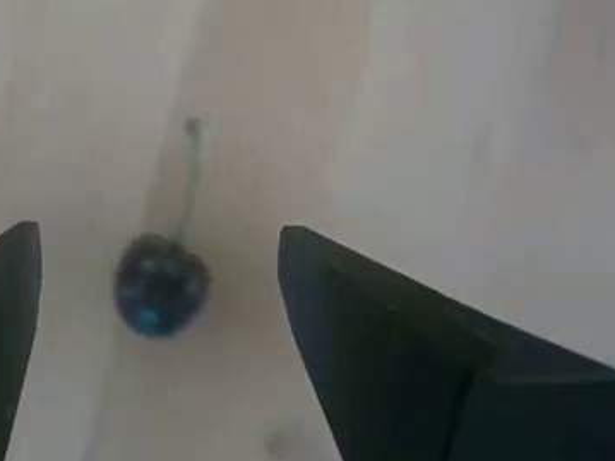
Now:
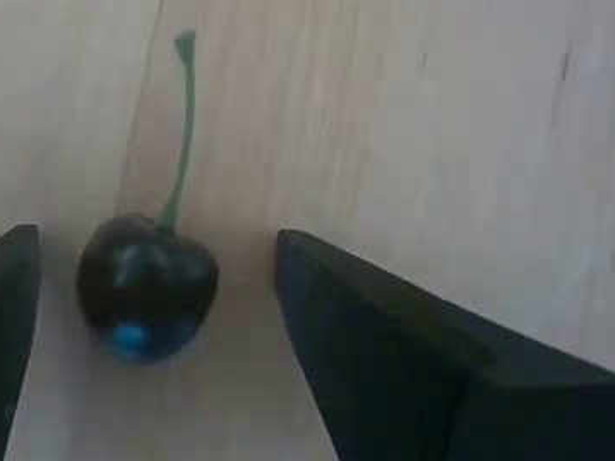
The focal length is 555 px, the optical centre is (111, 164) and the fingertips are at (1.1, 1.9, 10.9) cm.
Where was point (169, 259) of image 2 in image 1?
[177, 267]
